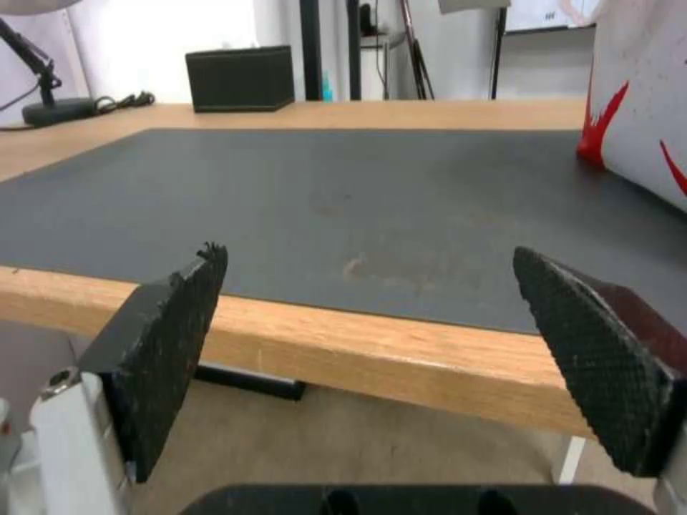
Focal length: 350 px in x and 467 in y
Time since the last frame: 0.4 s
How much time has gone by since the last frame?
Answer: 0.4 seconds
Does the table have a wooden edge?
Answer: Yes, the table's edge is light-coloured wood.
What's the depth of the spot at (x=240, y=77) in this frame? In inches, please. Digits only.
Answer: 29
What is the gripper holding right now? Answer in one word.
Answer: Nothing
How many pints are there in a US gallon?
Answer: 8 pints
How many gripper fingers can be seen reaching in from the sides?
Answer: Two fingers
